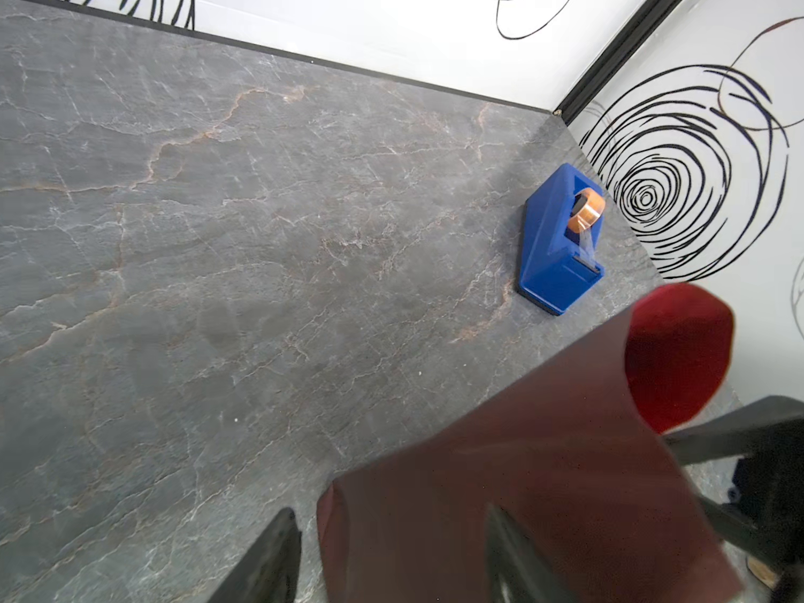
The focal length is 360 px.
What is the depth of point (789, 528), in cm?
15.3
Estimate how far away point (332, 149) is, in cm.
35.6
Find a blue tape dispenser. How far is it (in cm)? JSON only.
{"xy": [559, 242], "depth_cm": 36.6}
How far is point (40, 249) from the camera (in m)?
0.21
